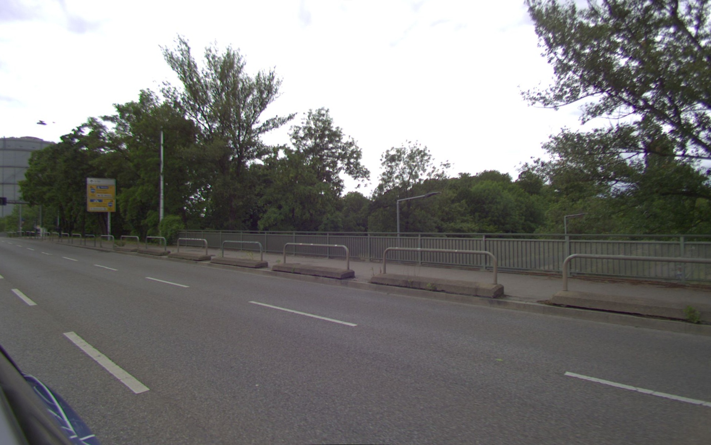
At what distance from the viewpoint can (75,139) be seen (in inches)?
1466

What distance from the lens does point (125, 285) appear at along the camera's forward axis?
10595 millimetres

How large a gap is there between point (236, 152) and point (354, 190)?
38.8ft

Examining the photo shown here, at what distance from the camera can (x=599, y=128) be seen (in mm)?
11175

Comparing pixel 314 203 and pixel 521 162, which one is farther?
pixel 314 203

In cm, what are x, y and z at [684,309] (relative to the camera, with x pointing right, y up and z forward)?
(513, -130, 566)

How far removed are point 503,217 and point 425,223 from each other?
3791cm

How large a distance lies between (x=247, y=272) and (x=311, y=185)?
18933 mm

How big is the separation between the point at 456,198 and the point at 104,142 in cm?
5164

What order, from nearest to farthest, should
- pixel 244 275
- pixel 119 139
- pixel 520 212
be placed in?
pixel 244 275, pixel 119 139, pixel 520 212

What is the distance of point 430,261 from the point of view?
1383 cm

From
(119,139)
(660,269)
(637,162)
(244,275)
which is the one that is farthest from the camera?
(119,139)

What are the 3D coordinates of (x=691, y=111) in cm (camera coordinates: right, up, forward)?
(1078, 337, 1167)

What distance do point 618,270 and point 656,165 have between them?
22.1 ft

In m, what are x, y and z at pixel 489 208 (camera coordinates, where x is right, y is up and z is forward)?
(24.25, 2.23, 64.19)

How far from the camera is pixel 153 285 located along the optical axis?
10.7m

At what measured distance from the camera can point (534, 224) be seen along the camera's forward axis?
71083mm

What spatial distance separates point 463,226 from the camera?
52067 mm

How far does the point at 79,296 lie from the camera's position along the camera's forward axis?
343 inches

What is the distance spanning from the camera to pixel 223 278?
12489 mm

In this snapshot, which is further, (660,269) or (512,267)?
(512,267)

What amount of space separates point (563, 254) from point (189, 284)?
11.1m

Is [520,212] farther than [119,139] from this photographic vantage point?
Yes
